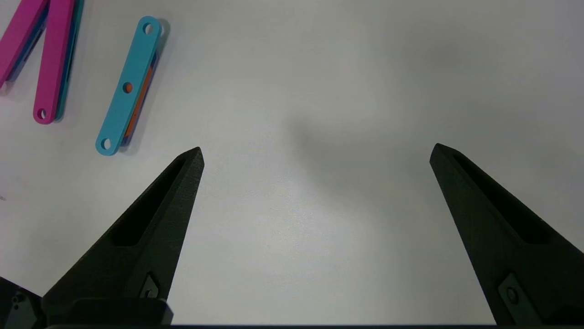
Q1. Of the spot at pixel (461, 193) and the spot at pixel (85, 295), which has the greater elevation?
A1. spot at pixel (85, 295)

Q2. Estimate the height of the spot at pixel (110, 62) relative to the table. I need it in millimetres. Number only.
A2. 0

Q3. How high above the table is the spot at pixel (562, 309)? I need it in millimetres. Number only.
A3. 152

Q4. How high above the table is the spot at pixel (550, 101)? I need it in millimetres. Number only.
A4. 0

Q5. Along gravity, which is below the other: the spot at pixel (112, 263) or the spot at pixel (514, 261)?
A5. spot at pixel (514, 261)

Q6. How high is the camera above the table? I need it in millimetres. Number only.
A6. 226

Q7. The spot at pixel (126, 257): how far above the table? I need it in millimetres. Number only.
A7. 164

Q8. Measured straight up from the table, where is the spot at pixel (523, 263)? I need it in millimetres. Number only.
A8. 146

